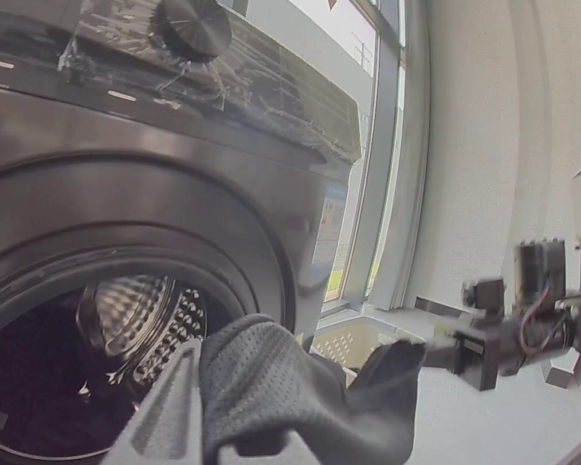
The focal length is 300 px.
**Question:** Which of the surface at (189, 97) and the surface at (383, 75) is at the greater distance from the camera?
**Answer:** the surface at (383, 75)

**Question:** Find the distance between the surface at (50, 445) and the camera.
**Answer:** 9.6 inches

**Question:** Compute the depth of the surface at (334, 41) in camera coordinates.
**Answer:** 59.4 inches

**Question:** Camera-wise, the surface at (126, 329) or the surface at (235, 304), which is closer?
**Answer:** the surface at (235, 304)

